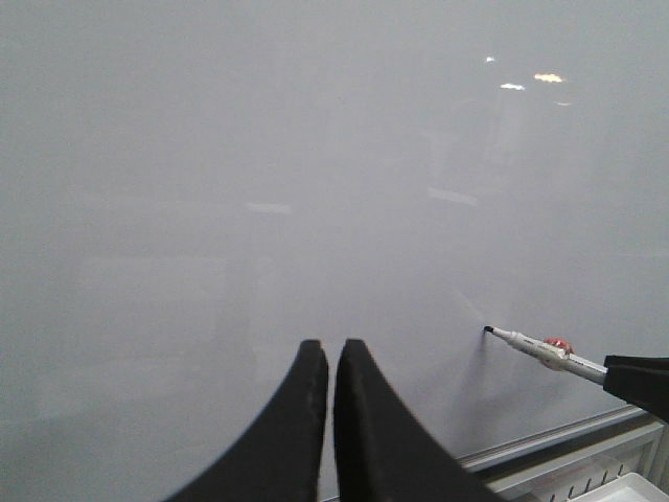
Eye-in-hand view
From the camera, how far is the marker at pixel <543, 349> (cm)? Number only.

43

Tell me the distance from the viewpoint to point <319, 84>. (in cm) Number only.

31

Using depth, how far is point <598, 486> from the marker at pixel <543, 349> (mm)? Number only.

397

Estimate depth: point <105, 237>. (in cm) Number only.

27

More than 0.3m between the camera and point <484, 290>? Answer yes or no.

yes

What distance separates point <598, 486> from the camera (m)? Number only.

0.69

